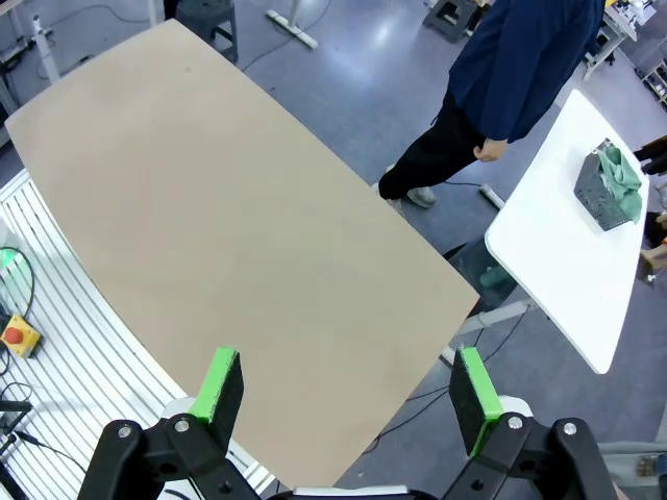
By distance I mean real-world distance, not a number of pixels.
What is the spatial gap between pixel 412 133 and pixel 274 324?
1824mm

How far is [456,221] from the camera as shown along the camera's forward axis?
2059 mm

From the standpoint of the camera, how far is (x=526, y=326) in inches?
76.26

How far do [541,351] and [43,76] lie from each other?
358.3 cm

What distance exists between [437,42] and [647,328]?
9.573 ft

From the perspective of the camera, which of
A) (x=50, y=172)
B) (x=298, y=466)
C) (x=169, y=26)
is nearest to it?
(x=298, y=466)

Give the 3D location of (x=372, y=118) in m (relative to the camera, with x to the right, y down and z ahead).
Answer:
(0.226, -0.842, 2.155)

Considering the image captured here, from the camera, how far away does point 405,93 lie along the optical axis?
7.610 ft

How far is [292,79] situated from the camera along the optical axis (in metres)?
2.12

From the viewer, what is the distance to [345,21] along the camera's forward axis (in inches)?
96.92

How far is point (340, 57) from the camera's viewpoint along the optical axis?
229.1cm

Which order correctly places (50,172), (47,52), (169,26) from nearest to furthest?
(50,172), (169,26), (47,52)

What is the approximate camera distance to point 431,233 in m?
1.98

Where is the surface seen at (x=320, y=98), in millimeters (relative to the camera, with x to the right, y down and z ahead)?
(-86, -954, 2115)

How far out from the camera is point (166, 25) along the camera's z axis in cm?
91.4

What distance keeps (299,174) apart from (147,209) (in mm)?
347

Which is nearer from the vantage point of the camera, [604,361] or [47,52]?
[604,361]

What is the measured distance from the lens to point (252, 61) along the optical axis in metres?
2.10

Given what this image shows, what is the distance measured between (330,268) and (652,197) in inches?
148.88

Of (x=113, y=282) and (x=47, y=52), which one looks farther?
(x=47, y=52)

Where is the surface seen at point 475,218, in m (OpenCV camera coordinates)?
(0.827, -0.237, 2.107)

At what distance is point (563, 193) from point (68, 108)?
150.4cm

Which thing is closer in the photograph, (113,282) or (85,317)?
(113,282)
